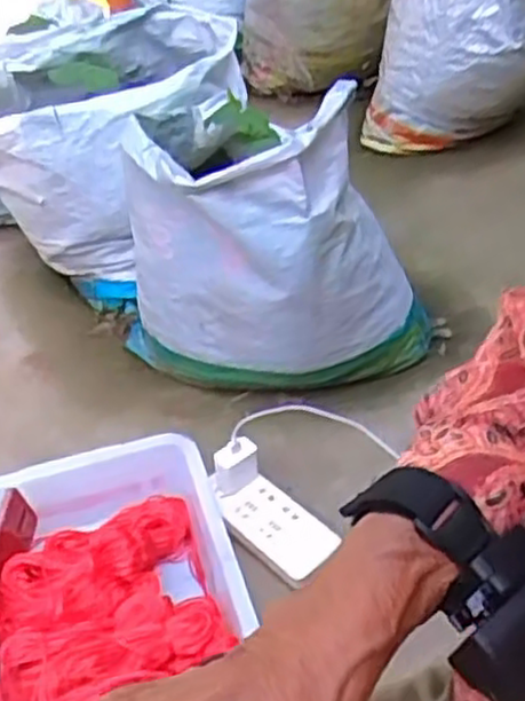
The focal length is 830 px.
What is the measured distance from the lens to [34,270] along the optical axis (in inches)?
61.04

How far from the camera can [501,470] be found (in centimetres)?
35.0

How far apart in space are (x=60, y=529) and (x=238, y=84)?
0.79 meters

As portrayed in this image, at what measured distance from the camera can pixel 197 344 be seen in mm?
1194

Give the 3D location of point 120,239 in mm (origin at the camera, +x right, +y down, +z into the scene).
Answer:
(-239, -186, 1391)

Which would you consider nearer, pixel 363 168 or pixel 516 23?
pixel 516 23

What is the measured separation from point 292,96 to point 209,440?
1171mm

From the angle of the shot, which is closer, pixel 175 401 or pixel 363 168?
pixel 175 401

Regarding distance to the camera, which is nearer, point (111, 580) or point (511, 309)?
point (511, 309)

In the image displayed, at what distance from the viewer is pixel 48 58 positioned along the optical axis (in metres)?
1.41

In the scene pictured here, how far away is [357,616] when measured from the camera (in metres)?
0.31

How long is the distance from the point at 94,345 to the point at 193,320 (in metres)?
0.30

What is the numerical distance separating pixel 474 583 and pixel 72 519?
82.4 cm

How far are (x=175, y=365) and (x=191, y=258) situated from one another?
215 mm

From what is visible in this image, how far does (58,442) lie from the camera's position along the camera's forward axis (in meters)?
1.25

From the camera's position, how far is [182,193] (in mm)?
986

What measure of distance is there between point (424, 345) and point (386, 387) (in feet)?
0.33

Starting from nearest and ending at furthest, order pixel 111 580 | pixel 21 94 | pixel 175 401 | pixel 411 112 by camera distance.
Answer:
1. pixel 111 580
2. pixel 175 401
3. pixel 21 94
4. pixel 411 112

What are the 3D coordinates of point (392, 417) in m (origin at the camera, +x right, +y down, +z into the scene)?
(0.181, 0.093, 1.159)

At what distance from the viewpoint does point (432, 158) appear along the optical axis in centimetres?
180.4

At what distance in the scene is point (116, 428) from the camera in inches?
49.18

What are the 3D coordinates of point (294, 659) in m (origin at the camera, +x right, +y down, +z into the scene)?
(0.011, 0.110, 0.301)

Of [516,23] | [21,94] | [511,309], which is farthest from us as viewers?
[516,23]
